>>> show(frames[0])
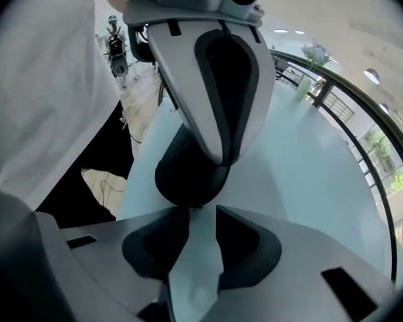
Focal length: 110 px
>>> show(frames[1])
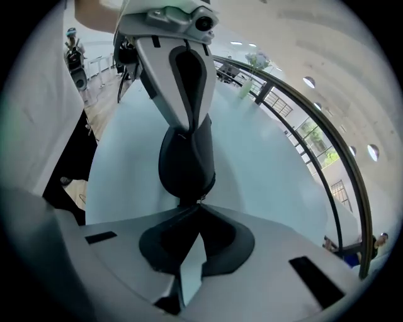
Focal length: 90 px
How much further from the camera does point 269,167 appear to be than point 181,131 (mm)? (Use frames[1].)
131 mm
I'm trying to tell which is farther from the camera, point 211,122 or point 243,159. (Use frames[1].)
point 211,122
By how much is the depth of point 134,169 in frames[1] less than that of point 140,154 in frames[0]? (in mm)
34 mm
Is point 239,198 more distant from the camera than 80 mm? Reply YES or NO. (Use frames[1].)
YES
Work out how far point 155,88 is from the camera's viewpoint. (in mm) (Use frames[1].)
62 mm
